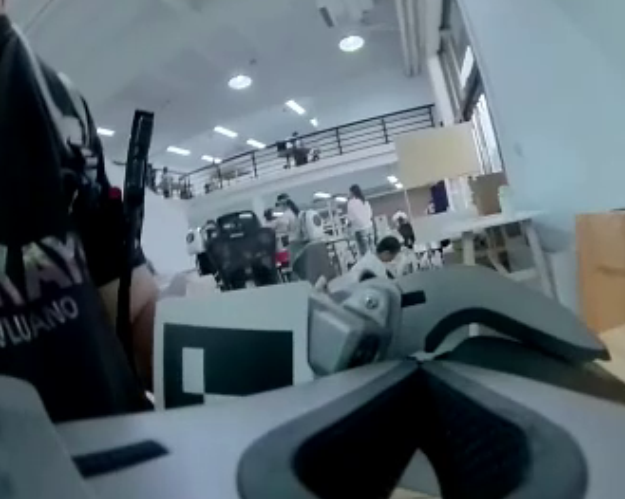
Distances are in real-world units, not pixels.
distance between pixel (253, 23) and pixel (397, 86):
9.2 feet.
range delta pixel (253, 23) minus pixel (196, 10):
6.9 feet.
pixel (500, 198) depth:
4.3 feet.
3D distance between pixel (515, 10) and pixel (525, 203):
4.5 feet.
